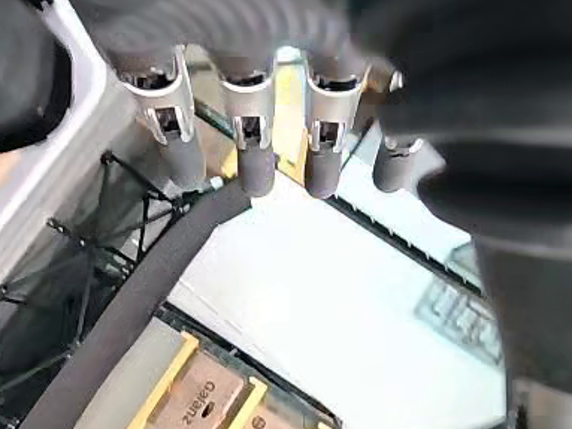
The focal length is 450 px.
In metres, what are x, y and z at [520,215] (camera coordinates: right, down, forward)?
(0.029, 0.000, 0.055)

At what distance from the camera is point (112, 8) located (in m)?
0.09

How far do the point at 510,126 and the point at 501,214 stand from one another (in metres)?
0.01

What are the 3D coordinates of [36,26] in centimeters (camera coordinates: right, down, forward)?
(-21.6, -16.2, 42.2)

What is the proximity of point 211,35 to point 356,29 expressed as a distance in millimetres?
32

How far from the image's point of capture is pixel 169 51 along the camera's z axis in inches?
4.02

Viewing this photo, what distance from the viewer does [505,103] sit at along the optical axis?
2.07 inches

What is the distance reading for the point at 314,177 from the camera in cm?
18.5

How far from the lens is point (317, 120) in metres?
0.15

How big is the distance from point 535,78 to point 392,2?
20mm

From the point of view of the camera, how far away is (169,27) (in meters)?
0.09

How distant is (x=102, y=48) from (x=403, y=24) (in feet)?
0.22

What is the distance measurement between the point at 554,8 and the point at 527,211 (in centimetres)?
2.2

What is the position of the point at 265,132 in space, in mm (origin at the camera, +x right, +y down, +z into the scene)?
(-7, -29, 169)

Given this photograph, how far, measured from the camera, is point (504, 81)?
5.2 centimetres

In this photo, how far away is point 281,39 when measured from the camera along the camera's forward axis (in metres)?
0.09

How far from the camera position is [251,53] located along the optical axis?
9.9 cm
